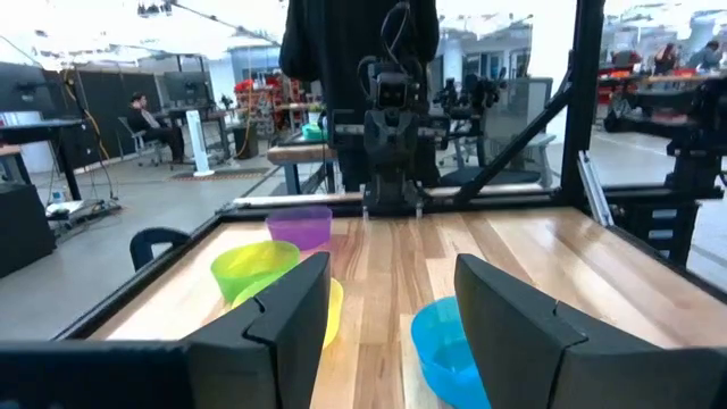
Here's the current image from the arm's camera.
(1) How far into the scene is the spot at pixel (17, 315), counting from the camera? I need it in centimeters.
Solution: Around 208.1 centimeters.
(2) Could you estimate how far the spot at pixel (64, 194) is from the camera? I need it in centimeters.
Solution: It's roughly 389.3 centimeters from the lens.
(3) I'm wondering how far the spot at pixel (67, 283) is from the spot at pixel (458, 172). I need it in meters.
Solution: It comes to 2.675 meters.
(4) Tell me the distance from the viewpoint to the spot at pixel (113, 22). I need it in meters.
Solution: The camera is 4.490 meters from the spot at pixel (113, 22).
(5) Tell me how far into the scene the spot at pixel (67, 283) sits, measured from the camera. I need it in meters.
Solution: 2.423 meters or so.
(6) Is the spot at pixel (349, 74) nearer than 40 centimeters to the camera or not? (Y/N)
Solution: N
